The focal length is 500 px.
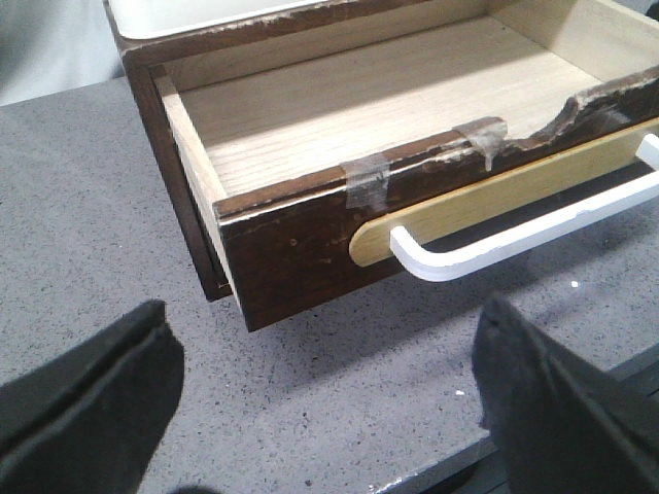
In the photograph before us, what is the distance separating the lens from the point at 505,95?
37.0 cm

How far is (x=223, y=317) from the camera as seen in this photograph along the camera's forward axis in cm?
39.4

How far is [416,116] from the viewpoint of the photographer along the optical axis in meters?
0.359

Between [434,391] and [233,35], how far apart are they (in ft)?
0.842

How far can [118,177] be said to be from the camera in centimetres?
53.5

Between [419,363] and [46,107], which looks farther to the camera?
[46,107]

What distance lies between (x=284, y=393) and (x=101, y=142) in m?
0.395

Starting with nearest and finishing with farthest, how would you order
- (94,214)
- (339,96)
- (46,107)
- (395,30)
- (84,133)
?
(339,96) → (395,30) → (94,214) → (84,133) → (46,107)

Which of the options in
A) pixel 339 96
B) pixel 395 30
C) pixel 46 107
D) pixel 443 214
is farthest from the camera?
pixel 46 107

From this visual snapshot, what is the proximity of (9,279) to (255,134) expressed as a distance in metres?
0.263

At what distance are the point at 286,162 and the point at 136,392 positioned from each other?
0.832 ft

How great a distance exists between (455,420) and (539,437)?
10.27 inches

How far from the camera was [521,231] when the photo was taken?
23.0 cm

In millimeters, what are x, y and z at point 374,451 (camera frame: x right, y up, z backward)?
(27, -141, -315)

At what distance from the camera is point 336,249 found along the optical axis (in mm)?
232

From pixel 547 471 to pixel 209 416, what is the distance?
292 millimetres

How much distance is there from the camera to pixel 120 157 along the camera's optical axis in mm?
562

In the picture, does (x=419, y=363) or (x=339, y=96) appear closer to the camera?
(x=419, y=363)

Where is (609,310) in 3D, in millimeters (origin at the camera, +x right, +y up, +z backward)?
(207, -64, -378)

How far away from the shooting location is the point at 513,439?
94mm

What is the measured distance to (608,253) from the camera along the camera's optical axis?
1.367 feet

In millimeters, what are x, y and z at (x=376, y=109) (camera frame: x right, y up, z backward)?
(34, 84, -369)

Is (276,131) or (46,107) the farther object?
(46,107)
